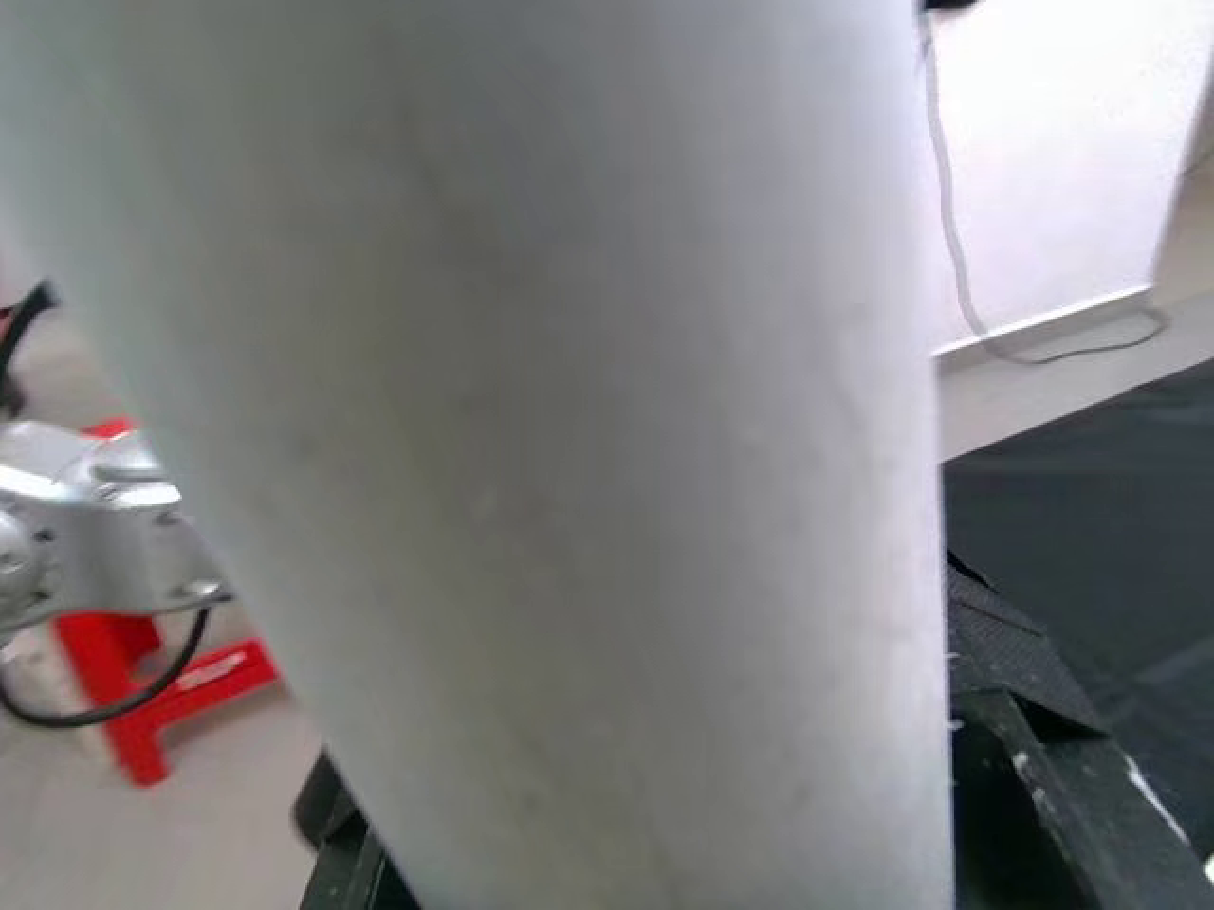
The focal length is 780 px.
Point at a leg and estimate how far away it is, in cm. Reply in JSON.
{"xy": [570, 435], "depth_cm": 4.6}
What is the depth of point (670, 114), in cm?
4.2
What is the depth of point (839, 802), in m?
0.061
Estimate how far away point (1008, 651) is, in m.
0.070
